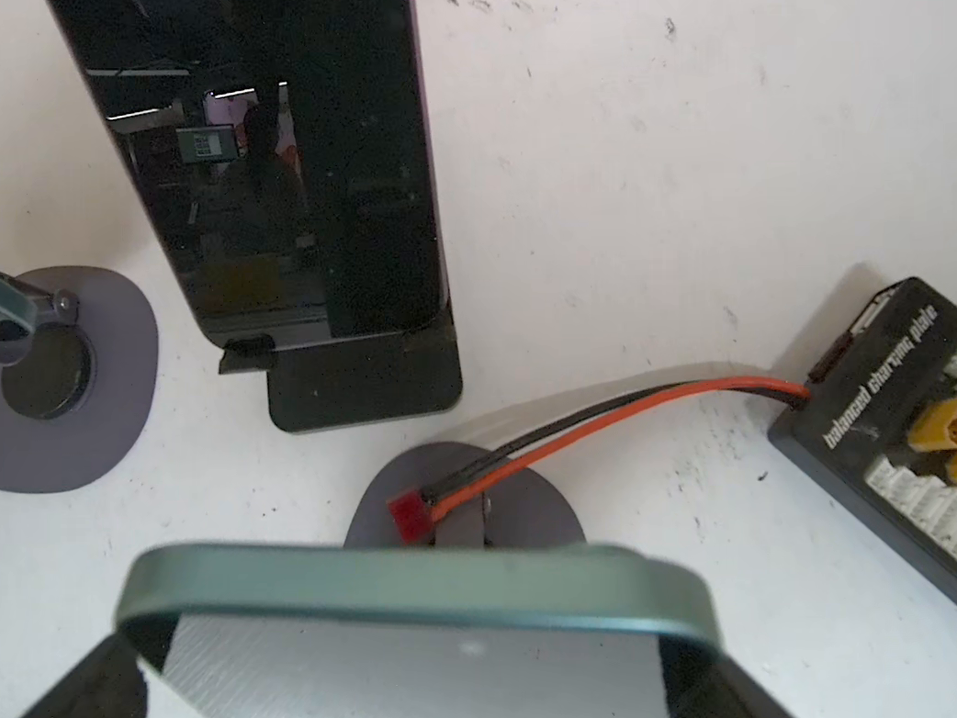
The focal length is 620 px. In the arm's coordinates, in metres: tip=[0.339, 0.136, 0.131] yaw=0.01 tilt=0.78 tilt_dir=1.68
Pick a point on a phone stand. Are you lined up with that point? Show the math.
Phone stand: at (538, 510)
Going straight down, the gripper lands at: (400, 666)
Gap right in the picture: about 0.035 m
Gap up in the picture: about 0.023 m
Picture right, in the arm's axes = (cos(yaw), sin(yaw)) = (cos(0.01), sin(0.01)) = (1.000, 0.010)
Picture up, in the arm's axes = (-sin(yaw), cos(yaw)) = (-0.010, 1.000)
Move = gap right * picture right + gap up * picture up = 0.035 * (1.000, 0.010) + 0.023 * (-0.010, 1.000) = (0.035, 0.023) m
Target = tip + move = (0.339, 0.136) + (0.035, 0.023) = (0.374, 0.159) m
Distance to move = sqrt(0.035^2 + 0.023^2) = 0.042 m
Lined up (within 0.02 m)? 0.042 >= 0.02, so no
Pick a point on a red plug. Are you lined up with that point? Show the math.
Red plug: at (406, 519)
Going straight down, the gripper lands at: (400, 666)
Gap right in the picture: about -0.008 m
Gap up in the picture: about 0.020 m
Picture right, in the arm's axes = (cos(yaw), sin(yaw)) = (cos(0.01), sin(0.01)) = (1.000, 0.010)
Picture up, in the arm's axes = (-sin(yaw), cos(yaw)) = (-0.010, 1.000)
Move = gap right * picture right + gap up * picture up = -0.008 * (1.000, 0.010) + 0.020 * (-0.010, 1.000) = (-0.008, 0.020) m
Target = tip + move = (0.339, 0.136) + (-0.008, 0.020) = (0.331, 0.156) m
Distance to move = sqrt((-0.008)^2 + 0.020^2) = 0.022 m
Lined up (within 0.02 m)? 0.022 >= 0.02, so no
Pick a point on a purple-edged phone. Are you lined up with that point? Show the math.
Purple-edged phone: at (265, 68)
Going straight down, the gripper lands at: (400, 666)
Gap right in the picture: about -0.028 m
Gap up in the picture: about 0.103 m
Picture right, in the arm's axes = (cos(yaw), sin(yaw)) = (cos(0.01), sin(0.01)) = (1.000, 0.010)
Picture up, in the arm's axes = (-sin(yaw), cos(yaw)) = (-0.010, 1.000)
Move = gap right * picture right + gap up * picture up = -0.028 * (1.000, 0.010) + 0.103 * (-0.010, 1.000) = (-0.029, 0.103) m
Target = tip + move = (0.339, 0.136) + (-0.029, 0.103) = (0.310, 0.239) m
Distance to move = sqrt((-0.029)^2 + 0.103^2) = 0.107 m
Lined up (within 0.02 m)? 0.107 >= 0.02, so no
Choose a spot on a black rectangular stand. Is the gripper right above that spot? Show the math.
Black rectangular stand: at (363, 381)
Going straight down, the gripper lands at: (400, 666)
Gap right in the picture: about -0.024 m
Gap up in the picture: about 0.064 m
Picture right, in the arm's axes = (cos(yaw), sin(yaw)) = (cos(0.01), sin(0.01)) = (1.000, 0.010)
Picture up, in the arm's axes = (-sin(yaw), cos(yaw)) = (-0.010, 1.000)
Move = gap right * picture right + gap up * picture up = -0.024 * (1.000, 0.010) + 0.064 * (-0.010, 1.000) = (-0.025, 0.064) m
Target = tip + move = (0.339, 0.136) + (-0.025, 0.064) = (0.314, 0.200) m
Distance to move = sqrt((-0.025)^2 + 0.064^2) = 0.069 m
Lined up (within 0.02 m)? 0.069 >= 0.02, so no
